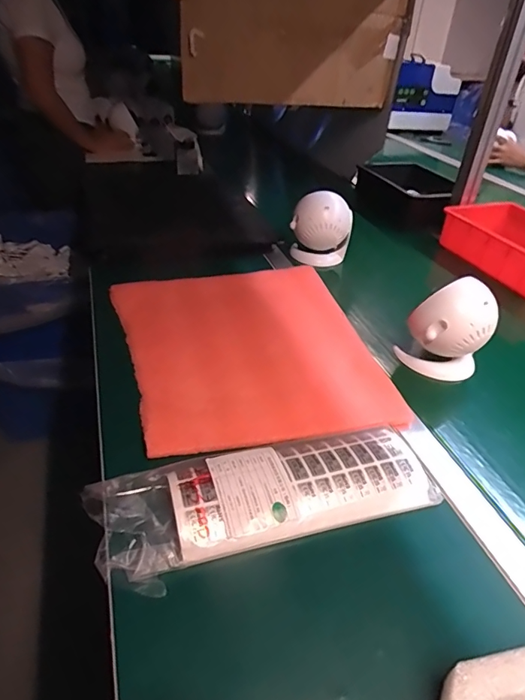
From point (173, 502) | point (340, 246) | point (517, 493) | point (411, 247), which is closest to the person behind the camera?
point (173, 502)

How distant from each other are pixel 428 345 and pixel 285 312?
23.3 cm

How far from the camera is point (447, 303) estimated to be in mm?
602

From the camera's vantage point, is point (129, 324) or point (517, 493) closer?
point (517, 493)

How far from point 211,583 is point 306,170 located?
1578 mm

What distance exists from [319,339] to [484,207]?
0.62 metres

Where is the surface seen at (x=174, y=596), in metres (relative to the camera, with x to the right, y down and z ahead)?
(-0.097, 0.273, 0.500)

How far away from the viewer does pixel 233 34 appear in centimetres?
106.8

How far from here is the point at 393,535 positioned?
450mm

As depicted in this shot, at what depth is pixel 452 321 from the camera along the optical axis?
23.70 inches

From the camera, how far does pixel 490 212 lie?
104.4 centimetres

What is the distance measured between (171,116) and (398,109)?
3.240ft

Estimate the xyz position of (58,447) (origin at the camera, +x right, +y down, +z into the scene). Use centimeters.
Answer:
(-62.6, 29.9, 139.5)

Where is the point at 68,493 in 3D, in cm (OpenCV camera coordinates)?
(-60.8, 45.2, 142.4)

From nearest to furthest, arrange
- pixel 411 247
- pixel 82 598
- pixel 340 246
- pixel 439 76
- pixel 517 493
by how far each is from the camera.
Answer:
pixel 517 493 < pixel 340 246 < pixel 411 247 < pixel 82 598 < pixel 439 76

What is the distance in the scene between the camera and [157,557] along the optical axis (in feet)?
1.31

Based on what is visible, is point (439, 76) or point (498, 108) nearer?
point (498, 108)

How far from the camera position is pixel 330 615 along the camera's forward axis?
410mm

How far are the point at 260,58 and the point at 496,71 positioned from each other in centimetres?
54.8

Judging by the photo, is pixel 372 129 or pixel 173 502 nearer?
pixel 173 502

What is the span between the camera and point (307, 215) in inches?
34.22

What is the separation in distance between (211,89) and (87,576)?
1434 millimetres

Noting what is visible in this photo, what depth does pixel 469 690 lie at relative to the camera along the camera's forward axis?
0.32 meters
